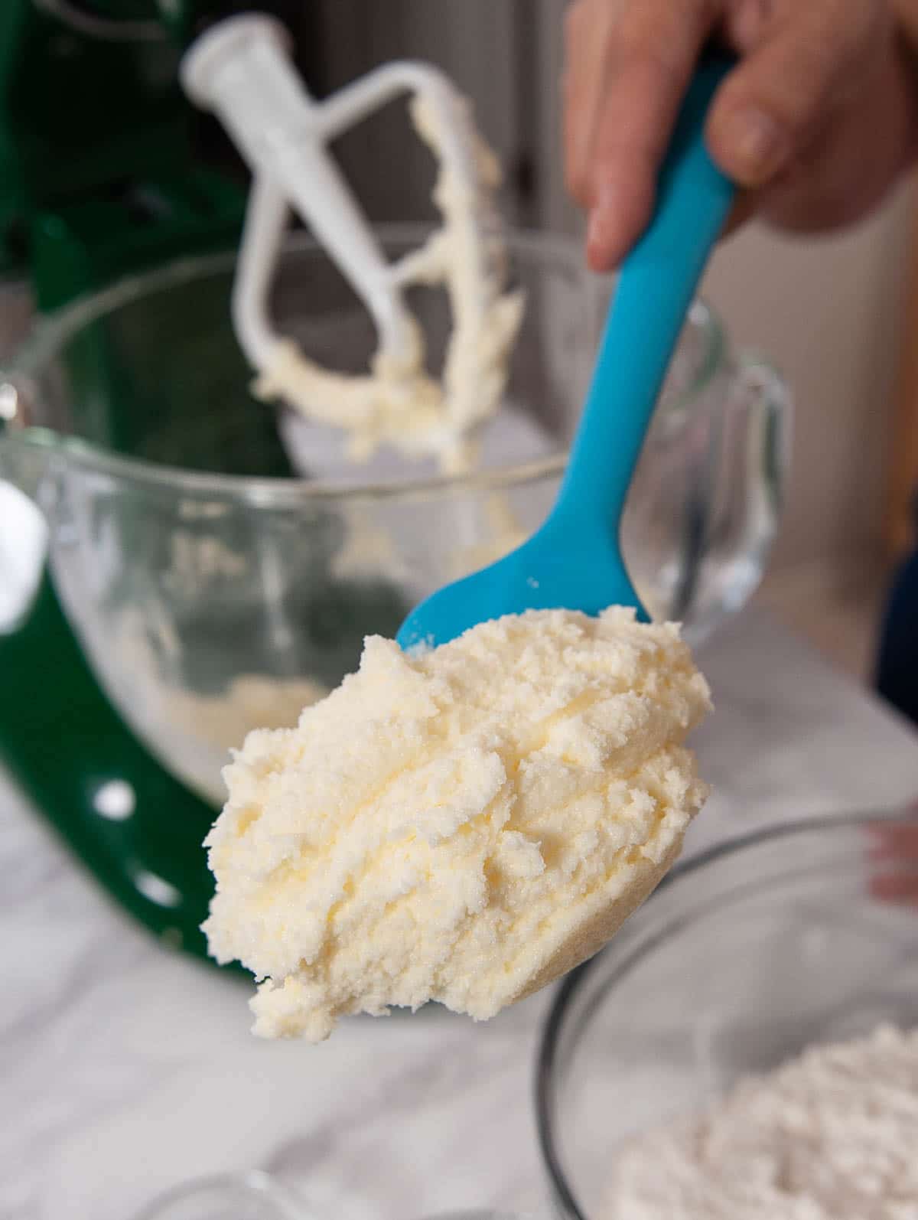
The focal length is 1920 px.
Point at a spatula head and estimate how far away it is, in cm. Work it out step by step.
Pixel: (525, 588)
Edges: (402, 624), (620, 562)
Apparent size = sqrt((620 - 402)^2 + (624 - 562)^2) = 227 px
Actual size: about 5.9 cm
Distance = focal length * actual size / apparent size = 1920 * 5.9 / 227 = 49.9 cm
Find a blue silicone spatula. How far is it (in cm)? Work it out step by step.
Pixel: (607, 408)
Edges: (519, 612), (729, 66)
Apparent size = sqrt((729 - 519)^2 + (612 - 66)^2) = 585 px
Actual size: about 16.2 cm
Distance = focal length * actual size / apparent size = 1920 * 16.2 / 585 = 53.2 cm
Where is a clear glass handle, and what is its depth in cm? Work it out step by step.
Pixel: (710, 498)
Edges: (673, 618), (751, 357)
Apparent size = sqrt((751 - 673)^2 + (618 - 357)^2) = 272 px
Actual size: about 9.7 cm
Distance = focal length * actual size / apparent size = 1920 * 9.7 / 272 = 68.5 cm
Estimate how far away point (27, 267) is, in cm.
78.4
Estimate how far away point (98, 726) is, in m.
0.707
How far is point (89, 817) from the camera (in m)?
0.691
